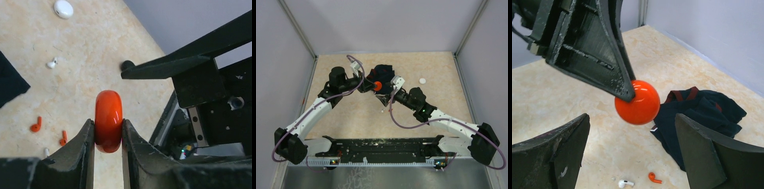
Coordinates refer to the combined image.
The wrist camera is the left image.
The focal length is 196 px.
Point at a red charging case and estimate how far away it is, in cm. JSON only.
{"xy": [109, 113], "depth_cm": 13.4}
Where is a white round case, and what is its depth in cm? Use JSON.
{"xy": [64, 8], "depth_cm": 48.4}
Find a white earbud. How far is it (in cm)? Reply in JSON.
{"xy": [51, 63], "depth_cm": 42.1}
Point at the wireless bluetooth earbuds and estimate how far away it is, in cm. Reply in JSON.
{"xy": [37, 126], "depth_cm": 35.7}
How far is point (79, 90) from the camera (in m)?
0.450
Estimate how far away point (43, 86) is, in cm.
40.2
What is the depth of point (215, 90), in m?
0.187
